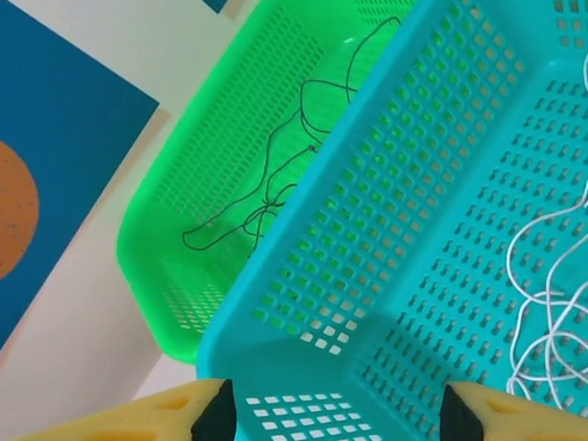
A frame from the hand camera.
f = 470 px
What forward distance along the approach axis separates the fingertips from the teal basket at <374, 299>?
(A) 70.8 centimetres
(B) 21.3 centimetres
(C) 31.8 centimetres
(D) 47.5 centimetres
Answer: (B)
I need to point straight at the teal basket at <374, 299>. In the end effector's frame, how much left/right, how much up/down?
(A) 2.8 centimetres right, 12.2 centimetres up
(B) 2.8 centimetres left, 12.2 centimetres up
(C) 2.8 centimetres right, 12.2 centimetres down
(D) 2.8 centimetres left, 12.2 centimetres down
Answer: (C)
